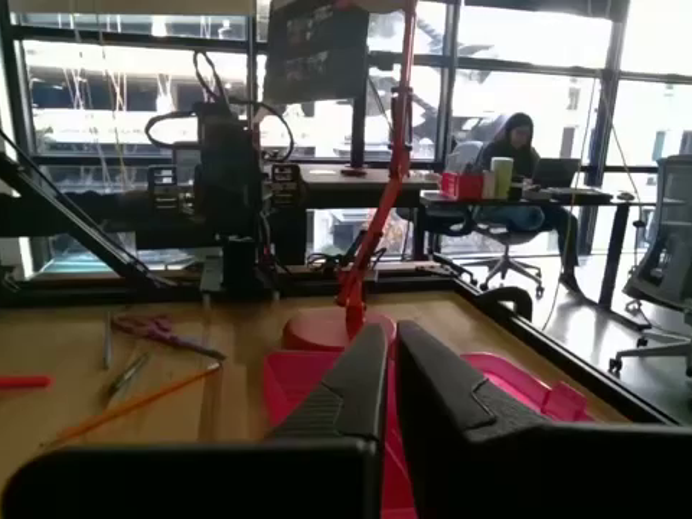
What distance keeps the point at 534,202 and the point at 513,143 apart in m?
0.603

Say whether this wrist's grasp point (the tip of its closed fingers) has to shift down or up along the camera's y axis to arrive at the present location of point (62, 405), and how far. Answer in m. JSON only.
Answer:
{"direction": "down", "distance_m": 0.119}

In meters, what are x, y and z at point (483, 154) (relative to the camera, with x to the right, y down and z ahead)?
(0.862, -0.654, 2.939)

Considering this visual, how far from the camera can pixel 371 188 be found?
110.8 centimetres

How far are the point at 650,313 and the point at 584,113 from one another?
65.22 inches

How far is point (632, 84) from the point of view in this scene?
3.667m

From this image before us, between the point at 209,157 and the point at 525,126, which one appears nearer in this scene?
the point at 209,157

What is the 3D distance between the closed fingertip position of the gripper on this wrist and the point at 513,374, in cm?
44.8

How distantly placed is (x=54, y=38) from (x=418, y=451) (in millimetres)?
3606

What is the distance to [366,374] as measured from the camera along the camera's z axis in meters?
0.077

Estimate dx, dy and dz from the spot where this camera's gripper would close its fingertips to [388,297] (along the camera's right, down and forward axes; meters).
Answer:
(0.060, 0.044, 0.658)

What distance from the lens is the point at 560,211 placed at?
312.1cm

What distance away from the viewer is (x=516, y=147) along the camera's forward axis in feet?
9.627

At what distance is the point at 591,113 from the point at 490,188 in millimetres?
1871

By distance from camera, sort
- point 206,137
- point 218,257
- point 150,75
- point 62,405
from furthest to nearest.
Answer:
1. point 150,75
2. point 218,257
3. point 206,137
4. point 62,405

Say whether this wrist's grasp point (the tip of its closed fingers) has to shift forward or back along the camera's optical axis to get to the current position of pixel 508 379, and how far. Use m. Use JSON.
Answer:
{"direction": "forward", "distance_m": 0.397}

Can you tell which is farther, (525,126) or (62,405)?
(525,126)

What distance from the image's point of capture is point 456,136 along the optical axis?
352.8cm

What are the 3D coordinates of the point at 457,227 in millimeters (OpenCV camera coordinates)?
(733, -212, 3086)

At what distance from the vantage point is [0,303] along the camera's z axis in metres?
0.655

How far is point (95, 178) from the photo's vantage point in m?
3.103

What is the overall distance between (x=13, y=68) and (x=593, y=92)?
405.2cm

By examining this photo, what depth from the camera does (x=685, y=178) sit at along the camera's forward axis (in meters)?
2.056

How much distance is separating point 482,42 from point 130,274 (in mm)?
3418

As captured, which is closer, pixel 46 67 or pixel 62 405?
pixel 62 405

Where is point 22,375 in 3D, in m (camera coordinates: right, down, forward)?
(-0.337, 0.121, 0.481)

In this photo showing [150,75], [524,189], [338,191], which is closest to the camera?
[338,191]
